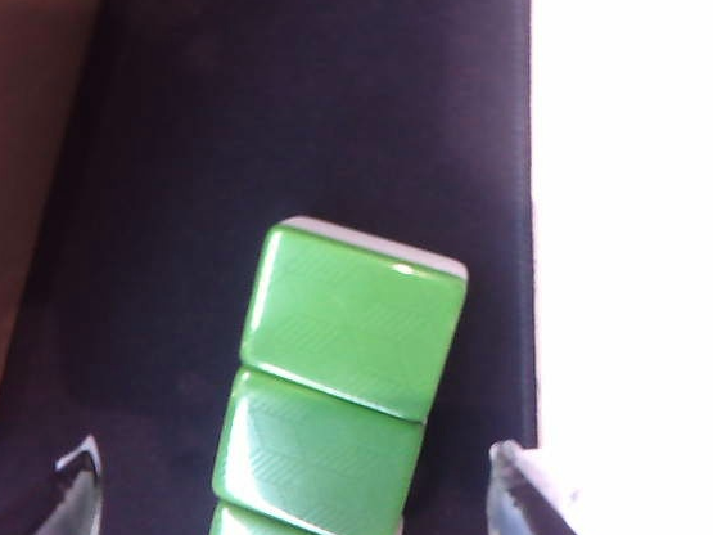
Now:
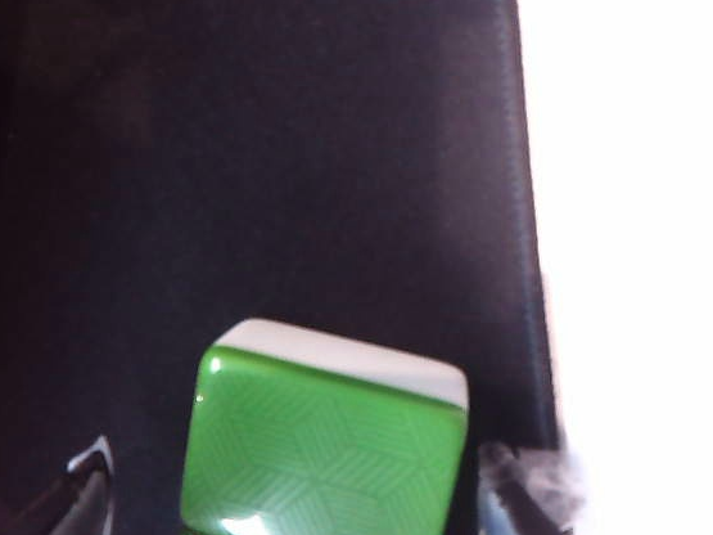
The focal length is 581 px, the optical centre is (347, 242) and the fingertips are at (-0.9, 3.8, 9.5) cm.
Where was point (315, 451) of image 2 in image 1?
[349, 305]
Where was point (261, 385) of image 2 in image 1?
[311, 254]
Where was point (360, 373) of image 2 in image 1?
[386, 252]
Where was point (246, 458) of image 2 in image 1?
[295, 309]
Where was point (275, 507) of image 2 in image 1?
[315, 348]
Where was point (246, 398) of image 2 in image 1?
[299, 263]
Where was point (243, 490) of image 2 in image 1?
[291, 334]
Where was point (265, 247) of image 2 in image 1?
[315, 160]
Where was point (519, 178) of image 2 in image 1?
[520, 116]
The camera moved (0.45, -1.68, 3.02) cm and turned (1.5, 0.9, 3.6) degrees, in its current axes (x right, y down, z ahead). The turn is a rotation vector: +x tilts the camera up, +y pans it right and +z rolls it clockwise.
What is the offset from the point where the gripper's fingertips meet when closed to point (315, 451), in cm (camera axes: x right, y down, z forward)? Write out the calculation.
Same point in image 1: (349, 305)
Lens distortion: small
Without the rotation = (349, 305) rotated by (-1.5, -0.9, -3.6) degrees = (344, 320)
Disparity in y = 320 - 451 = -131 px
Pixels from centre = 320 - 242 = 78 px
Depth = (focal length * move down - pixels from centre * move ahead) / disparity = (581 * (-1.68) - 78 * 3.02) / (-131) = (-976.08 - 235.56) / (-131) = -1211.64 / (-131) = 9.2 cm
Right of the camera = (x - centre x) * depth / focal length = (315 - 347) * 9.2 / 581 = -0.5 cm
Down from the camera = (y - centre y) * depth / focal length = (451 - 242) * 9.2 / 581 = 3.3 cm
Offset = (right, down, depth) - fingertips = (-0.5, 3.3, 9.2) - (-0.9, 3.8, 9.5) = (0.4, -0.5, -0.3) cm
Between the fingers? yes
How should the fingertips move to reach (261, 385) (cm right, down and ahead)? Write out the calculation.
Same point in image 1: (311, 254)
Lens distortion: small
Without the rotation = (311, 254) rotated by (-1.5, -0.9, -3.6) degrees = (303, 272)
Disparity in y = 272 - 385 = -113 px
Pixels from centre = 272 - 242 = 30 px
Depth = (focal length * move down - pixels from centre * move ahead) / disparity = (581 * (-1.68) - 30 * 3.02) / (-113) = (-976.08 - 90.6) / (-113) = -1066.68 / (-113) = 9.4 cm
Right of the camera = (x - centre x) * depth / focal length = (261 - 347) * 9.4 / 581 = -1.4 cm
Down from the camera = (y - centre y) * depth / focal length = (385 - 242) * 9.4 / 581 = 2.3 cm
Offset = (right, down, depth) - fingertips = (-1.4, 2.3, 9.4) - (-0.9, 3.8, 9.5) = (-0.5, -1.5, -0.1) cm
Between the fingers? maybe
